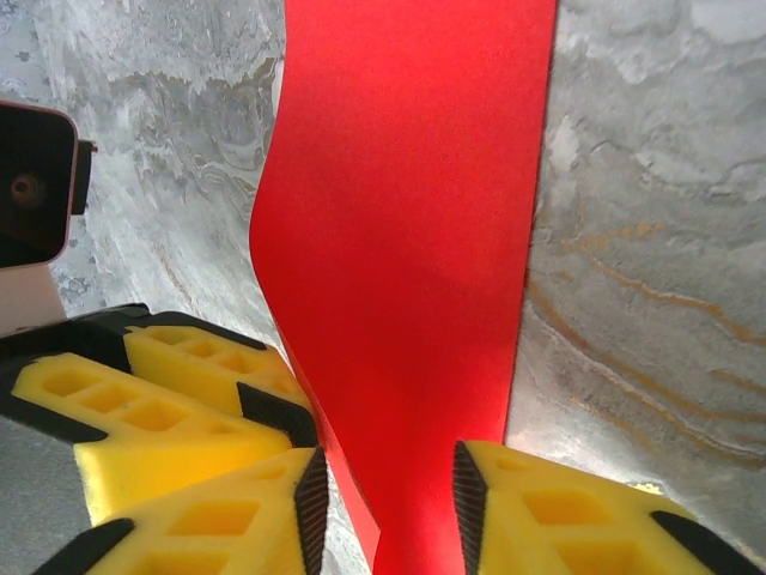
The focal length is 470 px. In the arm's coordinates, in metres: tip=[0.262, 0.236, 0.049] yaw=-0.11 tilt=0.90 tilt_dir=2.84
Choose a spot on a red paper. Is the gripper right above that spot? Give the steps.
Red paper: pixel (391, 216)
Going straight down, the gripper lands at: (503, 403)
Offset right in the picture ≈ -0.039 m
Offset up in the picture ≈ 0.042 m
Picture right, in the arm's axes = (cos(yaw), sin(yaw)) = (cos(-0.11), sin(-0.11)) = (0.994, -0.110)
Picture up, in the arm's axes = (-sin(yaw), cos(yaw)) = (0.110, 0.994)
Move = offset right * picture right + offset up * picture up = -0.039 * (0.994, -0.110) + 0.042 * (0.110, 0.994) = (-0.034, 0.046) m
New position = tip + move = (0.262, 0.236) + (-0.034, 0.046) = (0.228, 0.282) m
Length of the move = sqrt((-0.034)^2 + 0.046^2) = 0.057 m
Lined up (within 0.02 m)? 0.057 >= 0.02, so no
